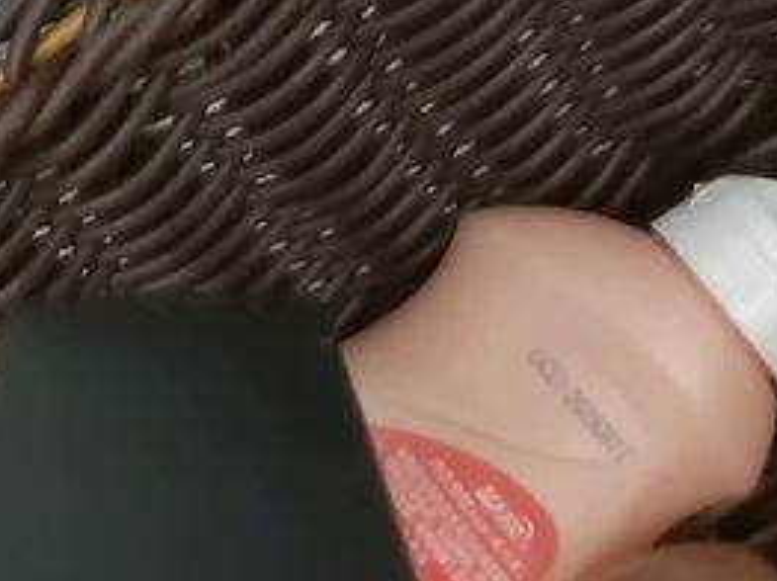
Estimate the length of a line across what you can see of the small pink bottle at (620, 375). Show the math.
Physical span ≈ 4.6 cm
Edge pixels: (512, 209), (704, 505)
Span in the image = √((704 - 512)² + (505 - 209)²) = 353 px
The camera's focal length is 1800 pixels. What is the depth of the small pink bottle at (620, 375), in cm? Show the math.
Distance = focal length · physical span / span in the image = 1800 · 4.6 / 353 = 23.5 cm
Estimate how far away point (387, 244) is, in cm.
25.6
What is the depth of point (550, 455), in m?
0.23
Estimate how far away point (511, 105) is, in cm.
24.4
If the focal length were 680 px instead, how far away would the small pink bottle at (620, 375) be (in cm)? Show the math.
Distance = focal length · physical span / span in the image = 680 · 4.6 / 353 = 8.9 cm
